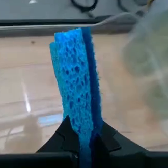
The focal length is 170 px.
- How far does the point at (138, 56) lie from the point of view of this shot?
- Roughly 303 mm from the viewpoint.
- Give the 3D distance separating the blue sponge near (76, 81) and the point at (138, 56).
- Somewhere around 253 mm.
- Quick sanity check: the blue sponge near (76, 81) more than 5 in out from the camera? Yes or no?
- no
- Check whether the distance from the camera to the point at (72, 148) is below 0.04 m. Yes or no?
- no
